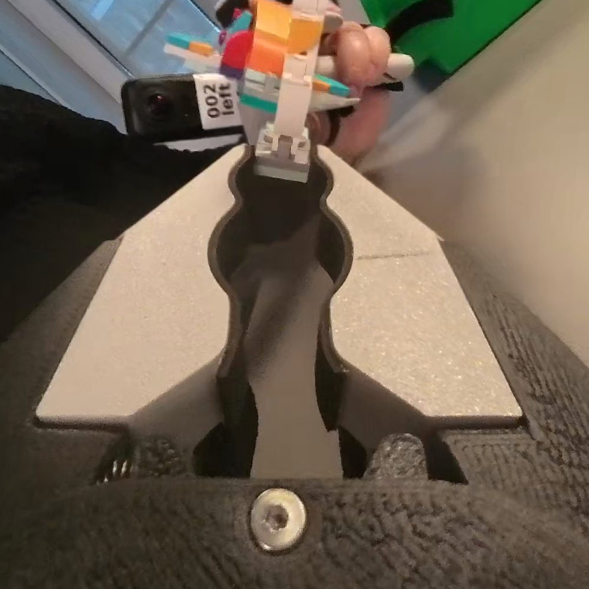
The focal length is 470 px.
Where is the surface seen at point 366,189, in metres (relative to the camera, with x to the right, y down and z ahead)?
(0.017, -0.026, 0.110)

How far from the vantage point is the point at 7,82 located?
2.873 metres

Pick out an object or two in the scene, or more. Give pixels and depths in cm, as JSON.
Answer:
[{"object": "lego model", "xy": [280, 55], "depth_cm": 11.5}]

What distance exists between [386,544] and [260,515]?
0.044ft

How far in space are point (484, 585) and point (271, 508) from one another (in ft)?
0.072

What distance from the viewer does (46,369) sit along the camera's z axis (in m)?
0.073

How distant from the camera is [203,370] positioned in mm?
74

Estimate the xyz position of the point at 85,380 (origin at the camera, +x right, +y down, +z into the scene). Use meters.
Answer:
(-0.031, 0.011, 0.072)

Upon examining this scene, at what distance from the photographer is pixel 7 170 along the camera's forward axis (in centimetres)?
34.6

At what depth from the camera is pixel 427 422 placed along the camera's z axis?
0.069 metres

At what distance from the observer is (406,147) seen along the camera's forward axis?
0.336m

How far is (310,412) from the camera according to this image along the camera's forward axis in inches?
9.09

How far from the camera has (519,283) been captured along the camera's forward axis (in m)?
0.182
